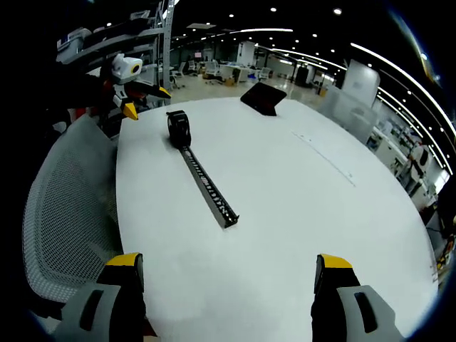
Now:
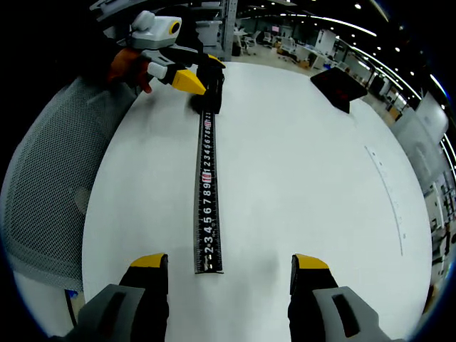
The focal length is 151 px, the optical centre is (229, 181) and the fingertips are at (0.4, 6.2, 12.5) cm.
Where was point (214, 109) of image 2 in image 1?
[187, 143]
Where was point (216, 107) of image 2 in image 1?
[188, 142]
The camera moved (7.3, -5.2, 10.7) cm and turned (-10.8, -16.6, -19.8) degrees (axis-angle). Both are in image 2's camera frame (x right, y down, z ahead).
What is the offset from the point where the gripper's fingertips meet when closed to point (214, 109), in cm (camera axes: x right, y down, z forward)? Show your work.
Match in image 1: (187, 143)
Lens distortion: small
Without the rotation = (187, 143) rotated by (10.8, 16.6, 19.8) degrees = (251, 107)
Shift in x = 251 - 214 = 37 px
Pixels from centre = 251 - 229 = 22 px
Depth = (focal length * move right - pixels from centre * move ahead) / shift = (151 * 7.3 - 22 * 10.7) / 37 = (1102.3 - 235.4) / 37 = 866.9 / 37 = 23.4 cm
Right of the camera ≈ -2.6 cm
Down from the camera ≈ -12.2 cm
Offset = (right, down, depth) - fingertips = (-2.6, -12.2, 23.4) - (0.4, 6.2, 12.5) = (-3.0, -18.4, 10.9) cm
Would the fingertips close on that exact spot? no
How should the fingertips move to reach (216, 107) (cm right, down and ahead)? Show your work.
Match in image 1: (188, 142)
Lens distortion: small
Without the rotation = (188, 142) rotated by (10.8, 16.6, 19.8) degrees = (252, 107)
Shift in x = 252 - 216 = 36 px
Pixels from centre = 252 - 229 = 23 px
Depth = (focal length * move right - pixels from centre * move ahead) / shift = (151 * 7.3 - 23 * 10.7) / 36 = (1102.3 - 246.1) / 36 = 856.2 / 36 = 23.8 cm
Right of the camera ≈ -2.3 cm
Down from the camera ≈ -12.9 cm
Offset = (right, down, depth) - fingertips = (-2.3, -12.9, 23.8) - (0.4, 6.2, 12.5) = (-2.7, -19.1, 11.3) cm
Would the fingertips close on that exact spot? no
